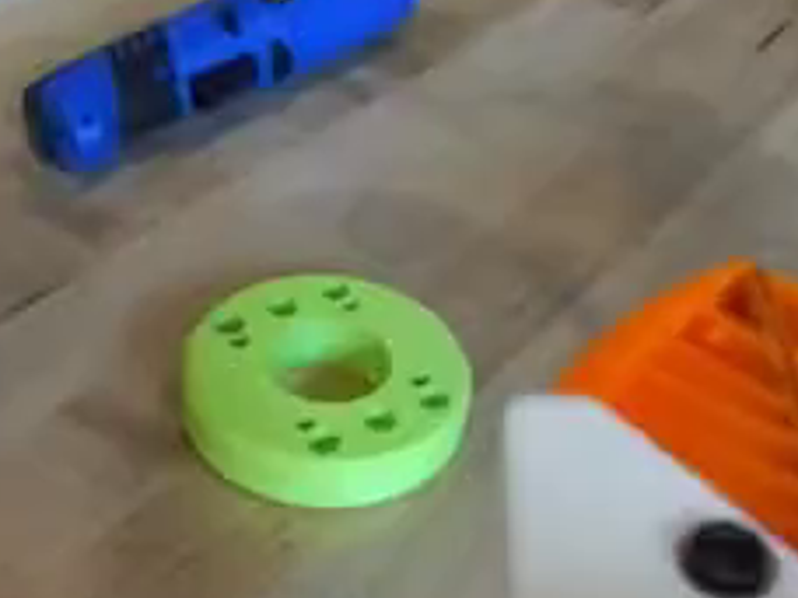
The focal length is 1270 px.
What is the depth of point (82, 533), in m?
0.35
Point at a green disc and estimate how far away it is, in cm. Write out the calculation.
Pixel: (327, 368)
Endpoints: (183, 389), (470, 389)
Size in the image = 470 - 183 = 287 px
True size ≈ 8.6 cm
Depth = focal length · true size / size in the image = 1270 · 8.6 / 287 = 38.1 cm
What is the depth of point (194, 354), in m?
0.39
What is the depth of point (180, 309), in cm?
43.2
